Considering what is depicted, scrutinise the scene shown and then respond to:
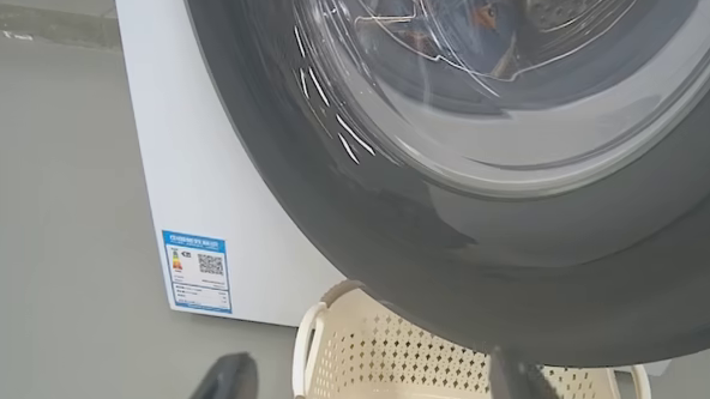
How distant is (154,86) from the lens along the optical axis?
0.519 meters

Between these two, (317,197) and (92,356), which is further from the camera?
(92,356)

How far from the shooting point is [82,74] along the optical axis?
1.231 meters

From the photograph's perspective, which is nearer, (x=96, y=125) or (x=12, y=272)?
(x=12, y=272)

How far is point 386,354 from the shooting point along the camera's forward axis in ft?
1.985

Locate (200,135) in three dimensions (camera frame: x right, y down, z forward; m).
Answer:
(-0.135, -0.054, 0.537)

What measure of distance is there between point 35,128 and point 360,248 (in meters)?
0.817

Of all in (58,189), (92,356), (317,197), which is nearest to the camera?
(317,197)

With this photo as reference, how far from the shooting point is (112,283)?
0.721 m

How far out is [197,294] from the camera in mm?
647

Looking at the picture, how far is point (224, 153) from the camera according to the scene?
54.5 centimetres

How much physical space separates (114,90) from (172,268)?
2.196 ft

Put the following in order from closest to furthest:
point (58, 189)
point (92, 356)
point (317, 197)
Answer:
point (317, 197), point (92, 356), point (58, 189)

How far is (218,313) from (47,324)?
0.187 meters

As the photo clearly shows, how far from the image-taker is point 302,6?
46.2 cm

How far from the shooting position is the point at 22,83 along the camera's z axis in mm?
1180

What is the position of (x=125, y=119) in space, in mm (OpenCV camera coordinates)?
(-403, -138, 1083)

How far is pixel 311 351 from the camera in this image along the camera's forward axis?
507 mm

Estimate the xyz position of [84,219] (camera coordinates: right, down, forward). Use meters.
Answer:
(-0.366, 0.030, 0.822)

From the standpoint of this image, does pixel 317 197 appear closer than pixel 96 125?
Yes

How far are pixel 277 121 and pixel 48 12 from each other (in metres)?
1.036

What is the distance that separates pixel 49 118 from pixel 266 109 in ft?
2.474

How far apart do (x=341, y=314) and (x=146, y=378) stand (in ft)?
0.718
